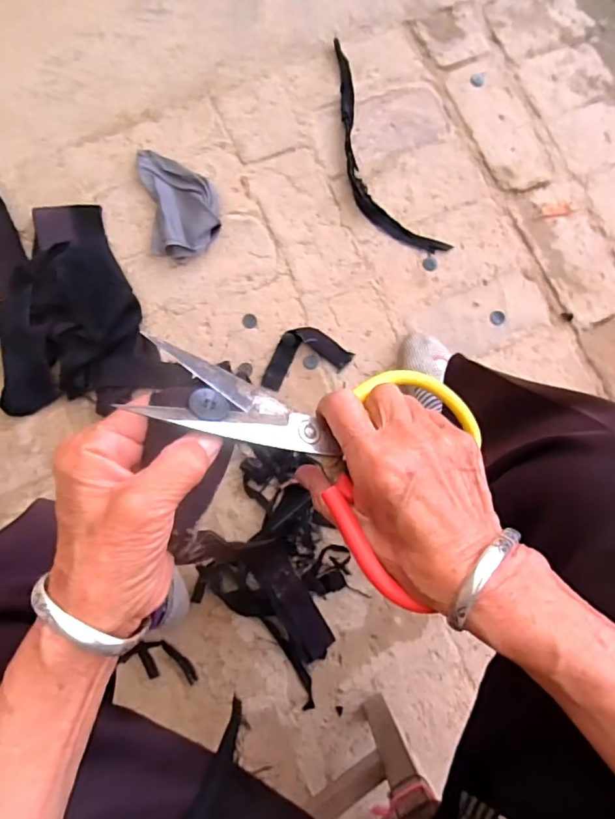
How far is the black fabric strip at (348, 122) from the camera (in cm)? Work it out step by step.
Edges: (334, 38), (450, 250)
Real size ≈ 38.3 cm
Size in pixels = √((450 − 334)² + (250 − 38)²) = 242 px
Focal length ≈ 510 px
Distance from the camera = focal length × real size / size in pixels = 510 × 38.3 / 242 = 80.7 cm
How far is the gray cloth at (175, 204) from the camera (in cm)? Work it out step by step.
Edges: (152, 151), (178, 260)
Real size ≈ 17.2 cm
Size in pixels = √((178 − 152)² + (260 − 151)²) = 112 px
Distance from the camera = focal length × real size / size in pixels = 510 × 17.2 / 112 = 78.3 cm
